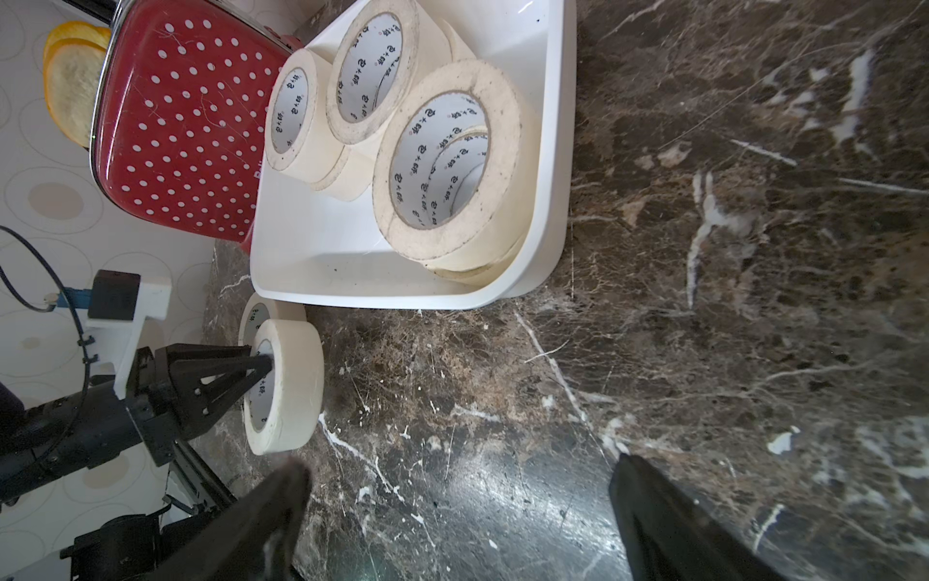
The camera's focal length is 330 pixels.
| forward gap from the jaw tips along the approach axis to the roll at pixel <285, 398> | 5.9 inches |
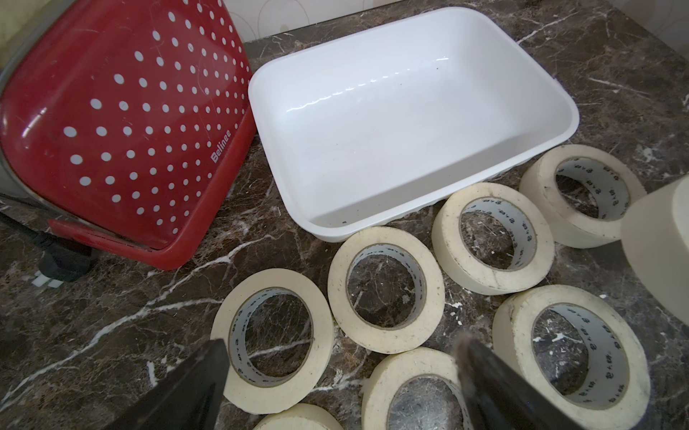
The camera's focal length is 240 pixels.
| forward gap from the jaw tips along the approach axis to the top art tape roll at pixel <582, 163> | 9.1 inches |
